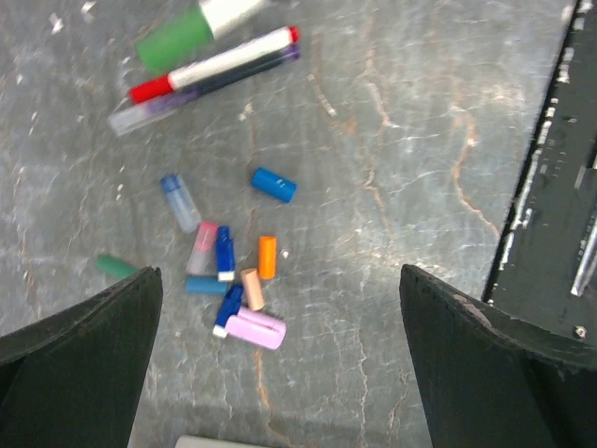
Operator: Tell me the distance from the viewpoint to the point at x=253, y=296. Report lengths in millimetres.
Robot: 304 mm
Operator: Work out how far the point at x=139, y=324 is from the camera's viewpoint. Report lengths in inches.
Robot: 4.9 in
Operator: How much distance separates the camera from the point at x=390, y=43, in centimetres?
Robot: 28.8 cm
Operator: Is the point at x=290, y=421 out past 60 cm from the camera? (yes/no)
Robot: no
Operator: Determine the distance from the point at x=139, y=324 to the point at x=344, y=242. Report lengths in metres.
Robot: 0.207 m
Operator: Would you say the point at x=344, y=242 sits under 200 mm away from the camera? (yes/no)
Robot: no
